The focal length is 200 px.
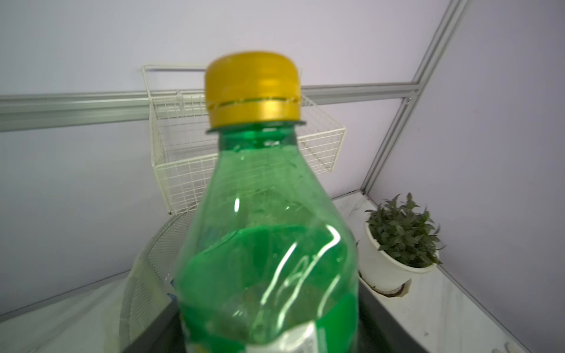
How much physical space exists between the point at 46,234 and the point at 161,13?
41.5cm

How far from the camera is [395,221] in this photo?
454 mm

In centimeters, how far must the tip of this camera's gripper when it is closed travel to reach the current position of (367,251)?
48.1

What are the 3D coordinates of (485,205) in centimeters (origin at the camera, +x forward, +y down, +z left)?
(53.1, 7.9, -55.8)

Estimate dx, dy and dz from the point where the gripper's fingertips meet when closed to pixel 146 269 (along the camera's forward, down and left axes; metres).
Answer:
(0.140, 0.055, 0.154)

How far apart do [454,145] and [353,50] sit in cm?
40.3

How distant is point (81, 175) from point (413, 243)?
64.5 centimetres

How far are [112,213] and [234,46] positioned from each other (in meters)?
0.380

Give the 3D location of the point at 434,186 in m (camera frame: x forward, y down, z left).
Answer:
(0.629, 0.037, -0.500)

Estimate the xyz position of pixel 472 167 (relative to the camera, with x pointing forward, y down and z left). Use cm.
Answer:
(53.9, -1.5, -53.1)

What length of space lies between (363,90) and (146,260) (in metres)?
0.534

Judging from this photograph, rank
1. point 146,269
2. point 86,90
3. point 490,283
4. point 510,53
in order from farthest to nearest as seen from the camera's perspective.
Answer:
point 490,283 → point 510,53 → point 86,90 → point 146,269

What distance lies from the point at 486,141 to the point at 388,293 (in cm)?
43.9

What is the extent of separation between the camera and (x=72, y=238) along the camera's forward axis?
15.27 inches

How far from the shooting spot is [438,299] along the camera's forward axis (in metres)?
0.530

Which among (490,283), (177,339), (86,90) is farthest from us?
(490,283)

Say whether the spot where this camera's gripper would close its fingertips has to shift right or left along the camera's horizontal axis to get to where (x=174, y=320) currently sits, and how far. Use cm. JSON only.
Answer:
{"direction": "left", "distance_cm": 3.4}

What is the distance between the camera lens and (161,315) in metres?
0.069

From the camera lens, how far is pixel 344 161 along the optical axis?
0.682 meters

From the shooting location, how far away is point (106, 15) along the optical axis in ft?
0.793

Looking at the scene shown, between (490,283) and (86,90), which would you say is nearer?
(86,90)

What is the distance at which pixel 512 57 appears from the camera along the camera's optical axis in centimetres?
44.1

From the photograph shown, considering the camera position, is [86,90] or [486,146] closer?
[86,90]

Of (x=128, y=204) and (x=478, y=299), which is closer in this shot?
(x=128, y=204)

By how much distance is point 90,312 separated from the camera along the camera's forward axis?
419 mm

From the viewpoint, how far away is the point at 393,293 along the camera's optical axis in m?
0.518

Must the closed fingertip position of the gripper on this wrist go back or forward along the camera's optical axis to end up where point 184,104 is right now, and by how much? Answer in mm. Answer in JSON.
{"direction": "forward", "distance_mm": 231}
